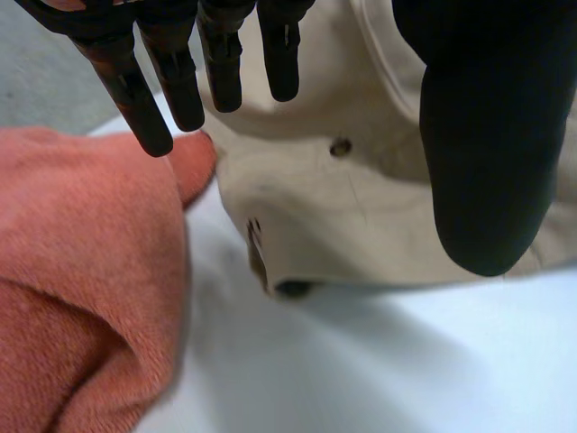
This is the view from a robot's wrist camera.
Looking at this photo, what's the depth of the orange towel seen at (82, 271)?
It's 152mm away.
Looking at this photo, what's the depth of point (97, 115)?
It's 611mm away.
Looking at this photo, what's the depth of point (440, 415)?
It's 126mm away.
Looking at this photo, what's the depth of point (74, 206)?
It's 178mm away.
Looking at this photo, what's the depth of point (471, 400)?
It's 127mm away.
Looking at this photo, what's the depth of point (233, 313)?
It's 178mm away.
